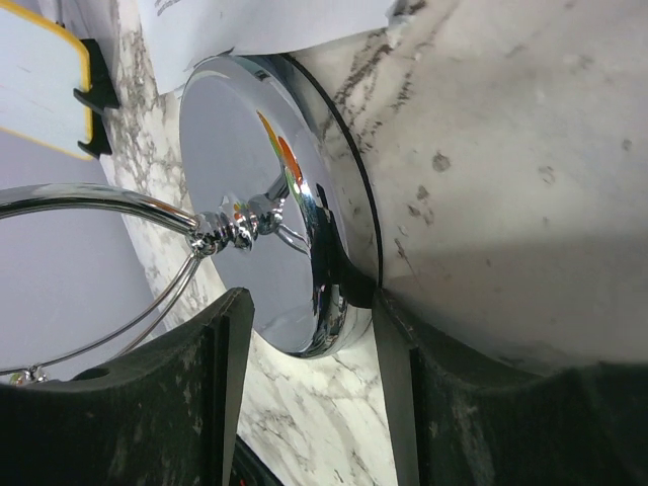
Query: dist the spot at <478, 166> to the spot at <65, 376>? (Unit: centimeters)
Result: 82.5 cm.
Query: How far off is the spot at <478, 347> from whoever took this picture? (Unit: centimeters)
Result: 11.9 cm.
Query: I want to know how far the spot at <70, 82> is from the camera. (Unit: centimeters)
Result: 38.1 cm.
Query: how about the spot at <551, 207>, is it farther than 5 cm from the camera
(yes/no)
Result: Yes.
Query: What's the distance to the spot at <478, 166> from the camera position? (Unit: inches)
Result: 3.9 in.
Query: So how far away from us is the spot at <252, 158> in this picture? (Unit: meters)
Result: 0.153 m.
